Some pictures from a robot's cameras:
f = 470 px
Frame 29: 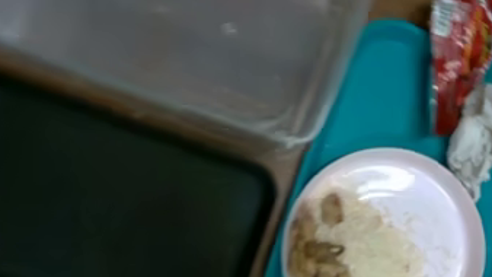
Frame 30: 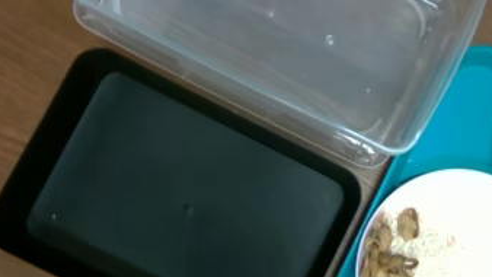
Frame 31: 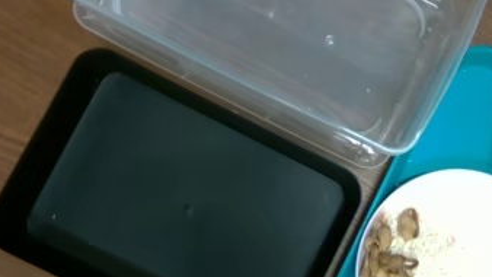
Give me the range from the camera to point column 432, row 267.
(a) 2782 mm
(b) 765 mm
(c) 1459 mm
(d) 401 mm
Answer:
d
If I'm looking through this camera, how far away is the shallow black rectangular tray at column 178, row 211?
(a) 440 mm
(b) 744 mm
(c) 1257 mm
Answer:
a
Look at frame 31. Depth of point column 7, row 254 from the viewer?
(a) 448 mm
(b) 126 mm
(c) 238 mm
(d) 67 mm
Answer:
a
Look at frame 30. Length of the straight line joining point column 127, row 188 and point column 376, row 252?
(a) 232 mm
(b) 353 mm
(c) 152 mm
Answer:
a
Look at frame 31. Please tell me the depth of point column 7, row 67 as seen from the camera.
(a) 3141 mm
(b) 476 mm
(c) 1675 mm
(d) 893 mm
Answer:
b
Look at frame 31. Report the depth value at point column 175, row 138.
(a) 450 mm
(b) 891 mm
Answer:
a
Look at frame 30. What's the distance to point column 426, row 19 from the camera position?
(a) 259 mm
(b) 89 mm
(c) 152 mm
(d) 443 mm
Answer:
d
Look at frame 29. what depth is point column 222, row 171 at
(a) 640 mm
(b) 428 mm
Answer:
b
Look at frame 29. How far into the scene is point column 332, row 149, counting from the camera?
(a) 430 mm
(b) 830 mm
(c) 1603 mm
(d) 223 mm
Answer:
a
